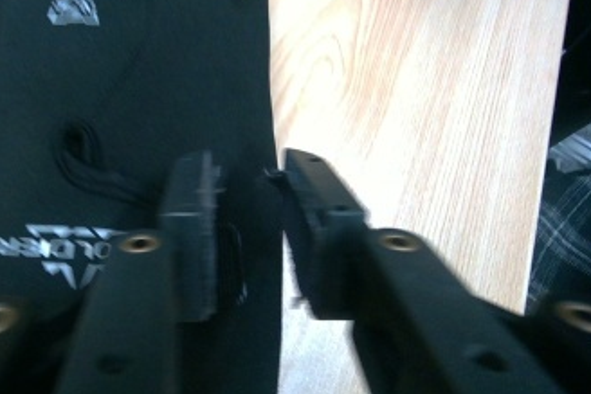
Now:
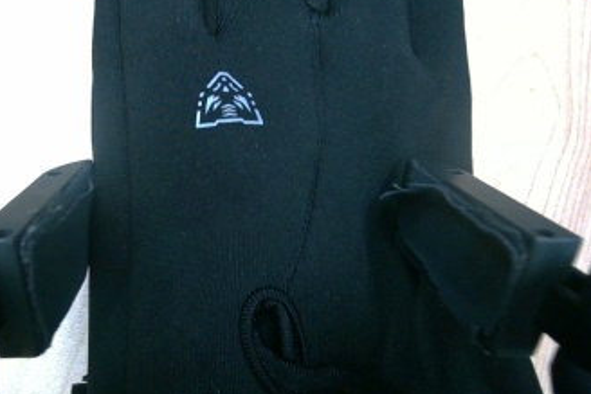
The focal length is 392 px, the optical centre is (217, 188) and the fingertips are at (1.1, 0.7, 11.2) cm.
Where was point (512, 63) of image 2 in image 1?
[317, 39]
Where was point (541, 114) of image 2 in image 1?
[331, 74]
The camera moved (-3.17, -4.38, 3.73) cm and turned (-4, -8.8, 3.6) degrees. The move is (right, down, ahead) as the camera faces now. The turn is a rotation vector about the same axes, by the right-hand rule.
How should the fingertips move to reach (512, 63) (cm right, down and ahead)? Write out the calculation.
In image 1: (317, 39)
Lens distortion: small
With the camera's turn undone = (317, 39) rotated by (4, 8.8, -3.6) degrees = (377, -11)
Shift in x = 377 - 512 = -135 px
Pixels from centre = 377 - 217 = 160 px
Depth = (focal length · move right - pixels from centre · move ahead) / shift = (392 · (-3.17) - 160 · 3.73) / (-135) = (-1242.64 - 596.8) / (-135) = -1839.44 / (-135) = 13.6 cm
Right of the camera ≈ 10.4 cm
Down from the camera ≈ -4.4 cm
Offset = (right, down, depth) - fingertips = (10.4, -4.4, 13.6) - (1.1, 0.7, 11.2) = (9.3, -5.1, 2.4) cm
Would closing now pinch that exact spot? no
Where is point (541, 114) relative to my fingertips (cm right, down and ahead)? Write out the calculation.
In image 1: (331, 74)
Lens distortion: small
With the camera's turn undone = (331, 74) rotated by (4, 8.8, -3.6) degrees = (395, 26)
Shift in x = 395 - 541 = -146 px
Pixels from centre = 395 - 217 = 178 px
Depth = (focal length · move right - pixels from centre · move ahead) / shift = (392 · (-3.17) - 178 · 3.73) / (-146) = (-1242.64 - 663.94) / (-146) = -1906.58 / (-146) = 13.1 cm
Right of the camera ≈ 11.0 cm
Down from the camera ≈ -2.5 cm
Offset = (right, down, depth) - fingertips = (11.0, -2.5, 13.1) - (1.1, 0.7, 11.2) = (9.9, -3.2, 1.9) cm
Would closing now pinch that exact spot? no
